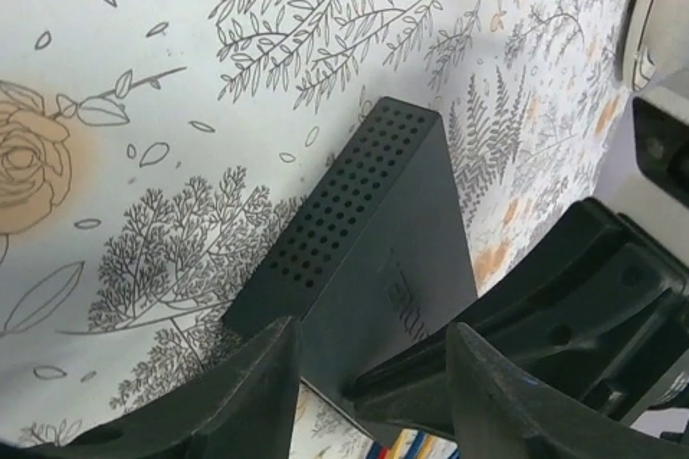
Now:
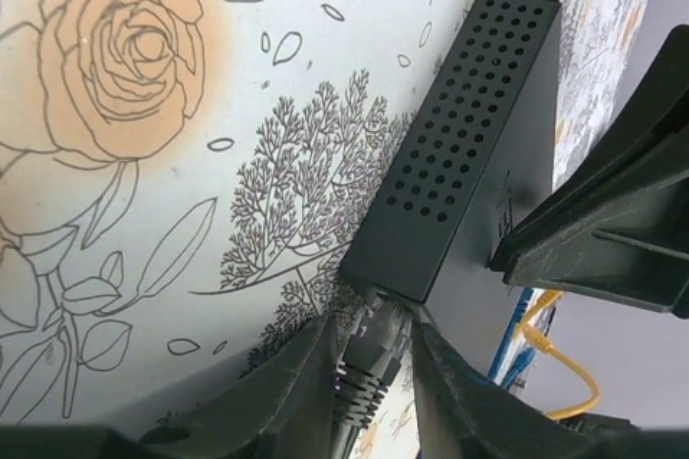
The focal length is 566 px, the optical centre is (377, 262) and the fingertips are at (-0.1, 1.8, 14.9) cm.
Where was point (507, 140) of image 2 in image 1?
[380, 224]
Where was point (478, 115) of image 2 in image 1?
[355, 202]
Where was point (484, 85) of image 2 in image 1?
[365, 177]
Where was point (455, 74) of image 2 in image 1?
[345, 165]
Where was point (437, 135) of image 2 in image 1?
[321, 217]
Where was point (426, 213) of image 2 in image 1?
[298, 279]
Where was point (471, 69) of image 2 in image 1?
[358, 163]
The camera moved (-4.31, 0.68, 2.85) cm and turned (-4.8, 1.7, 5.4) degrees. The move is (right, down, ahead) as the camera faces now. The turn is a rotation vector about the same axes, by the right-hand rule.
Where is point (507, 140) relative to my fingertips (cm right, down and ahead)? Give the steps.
Match in image 1: (380, 224)
Lens distortion: small
Corrected for the turn = (380, 224) rotated by (4.8, -1.7, -5.4) degrees = (357, 177)
Parallax in x = 357 - 507 = -150 px
Pixels from centre = 357 - 377 = -20 px
Depth = (focal length × move right - pixels from centre × move ahead) / parallax = (566 × (-4.31) - (-20) × 2.85) / (-150) = (-2439.46 - (-57)) / (-150) = -2382.46 / (-150) = 15.9 cm
Right of the camera = (x - centre x) × depth / focal length = (507 - 377) × 15.9 / 566 = 3.7 cm
Down from the camera = (y - centre y) × depth / focal length = (140 - 262) × 15.9 / 566 = -3.4 cm
From the fingertips = (right, down, depth) - fingertips = (3.7, -3.4, 15.9) - (-0.1, 1.8, 14.9) = (3.8, -5.2, 1.0) cm
Between the fingers? no
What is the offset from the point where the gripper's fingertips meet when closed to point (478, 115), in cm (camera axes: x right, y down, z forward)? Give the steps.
Match in image 1: (355, 202)
Lens distortion: small
Corrected for the turn = (355, 202) rotated by (4.8, -1.7, -5.4) degrees = (330, 157)
Parallax in x = 330 - 478 = -148 px
Pixels from centre = 330 - 377 = -47 px
Depth = (focal length × move right - pixels from centre × move ahead) / parallax = (566 × (-4.31) - (-47) × 2.85) / (-148) = (-2439.46 - (-133.95)) / (-148) = -2305.51 / (-148) = 15.6 cm
Right of the camera = (x - centre x) × depth / focal length = (478 - 377) × 15.6 / 566 = 2.8 cm
Down from the camera = (y - centre y) × depth / focal length = (115 - 262) × 15.6 / 566 = -4.1 cm
From the fingertips = (right, down, depth) - fingertips = (2.8, -4.1, 15.6) - (-0.1, 1.8, 14.9) = (2.9, -5.9, 0.7) cm
Between the fingers? no
